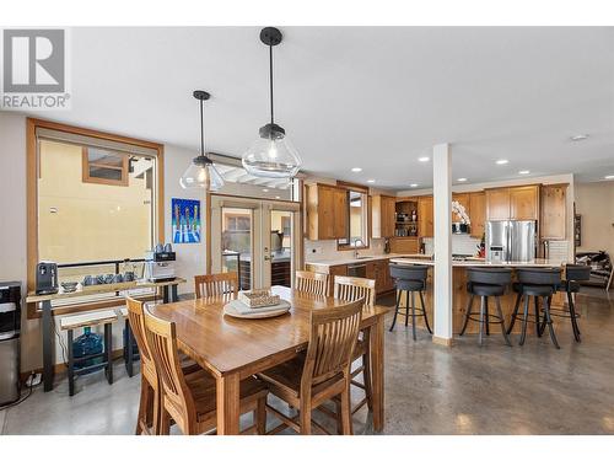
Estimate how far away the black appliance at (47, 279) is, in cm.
262.5
